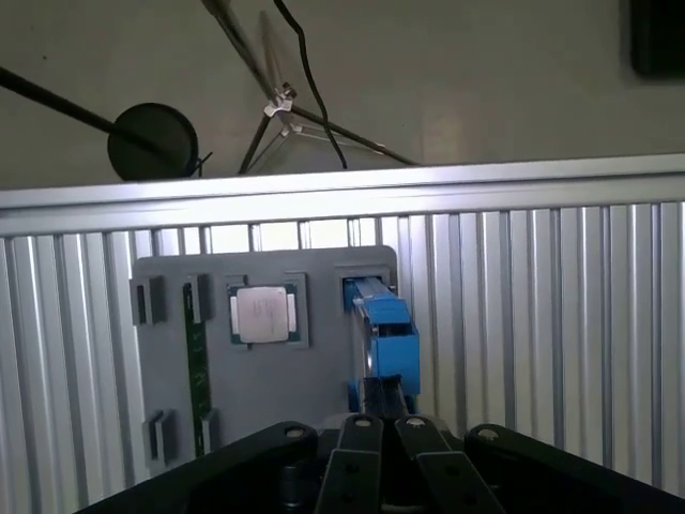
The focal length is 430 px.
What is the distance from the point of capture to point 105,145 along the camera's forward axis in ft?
3.65

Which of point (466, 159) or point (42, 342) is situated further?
point (466, 159)

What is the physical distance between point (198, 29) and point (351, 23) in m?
0.40

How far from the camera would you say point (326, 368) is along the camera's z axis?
329 mm

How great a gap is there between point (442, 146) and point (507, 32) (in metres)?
0.35

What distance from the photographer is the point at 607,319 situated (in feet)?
1.10

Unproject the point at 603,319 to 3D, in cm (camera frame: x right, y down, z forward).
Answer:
(20.9, 4.5, 33.6)

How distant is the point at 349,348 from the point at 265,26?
1.06m

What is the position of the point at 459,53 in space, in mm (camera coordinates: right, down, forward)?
(310, -555, 1112)

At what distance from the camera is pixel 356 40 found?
111.2 centimetres

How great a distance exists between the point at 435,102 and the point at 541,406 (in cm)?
94.7

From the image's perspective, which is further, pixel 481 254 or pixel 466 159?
pixel 466 159

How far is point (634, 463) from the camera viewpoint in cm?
33.9

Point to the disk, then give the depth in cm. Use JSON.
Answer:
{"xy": [387, 322], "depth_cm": 18.7}

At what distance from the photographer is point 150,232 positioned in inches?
13.20

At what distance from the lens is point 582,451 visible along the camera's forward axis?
1.110 feet

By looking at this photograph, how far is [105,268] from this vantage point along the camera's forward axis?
0.33 m
